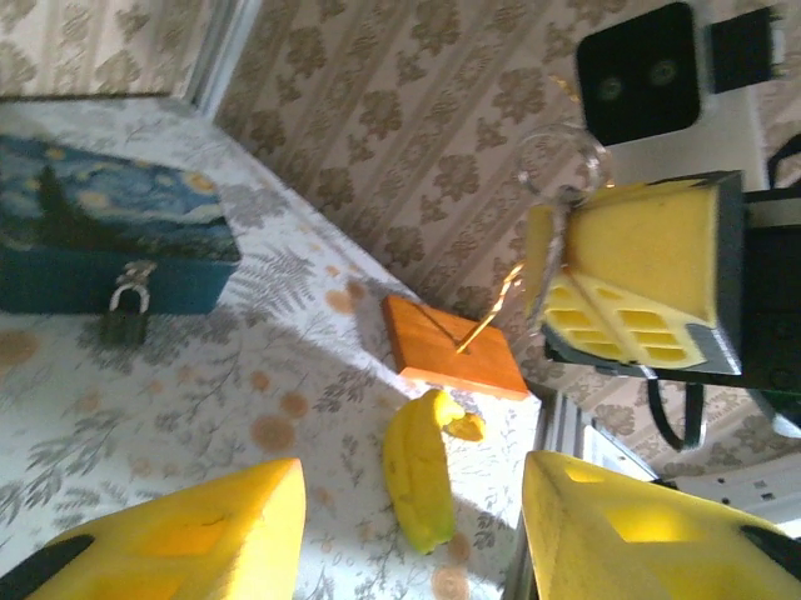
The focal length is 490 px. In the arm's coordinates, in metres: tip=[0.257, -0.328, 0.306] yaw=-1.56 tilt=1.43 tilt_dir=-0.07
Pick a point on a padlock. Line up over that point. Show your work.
Padlock: pixel (123, 323)
Going straight down, the gripper lands: below the image
Gap right in the image ≈ -0.115 m
Gap up in the image ≈ 0.249 m
Image right, in the arm's axes = (cos(yaw), sin(yaw)) = (cos(-1.56), sin(-1.56)) = (0.011, -1.000)
Image up, in the arm's axes = (-sin(yaw), cos(yaw)) = (1.000, 0.011)
Move = gap right · image right + gap up · image up = -0.115 · (0.011, -1.000) + 0.249 · (1.000, 0.011) = (0.248, 0.118) m
New position = tip + move = (0.257, -0.328) + (0.248, 0.118) = (0.505, -0.210) m
Distance to move = √(0.248² + 0.118²) = 0.275 m
Lined up to begin with (within 0.02 m)? 0.275 ≥ 0.02, so no
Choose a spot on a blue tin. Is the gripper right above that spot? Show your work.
Blue tin: pixel (113, 238)
Going straight down, the gripper lands: below the image
Gap right in the image ≈ -0.147 m
Gap up in the image ≈ 0.275 m
Image right, in the arm's axes = (cos(yaw), sin(yaw)) = (cos(-1.56), sin(-1.56)) = (0.011, -1.000)
Image up, in the arm's axes = (-sin(yaw), cos(yaw)) = (1.000, 0.011)
Move = gap right · image right + gap up · image up = -0.147 · (0.011, -1.000) + 0.275 · (1.000, 0.011) = (0.273, 0.150) m
New position = tip + move = (0.257, -0.328) + (0.273, 0.150) = (0.530, -0.178) m
Distance to move = √(0.273² + 0.150²) = 0.311 m
Lined up (within 0.02 m)? 0.311 ≥ 0.02, so no
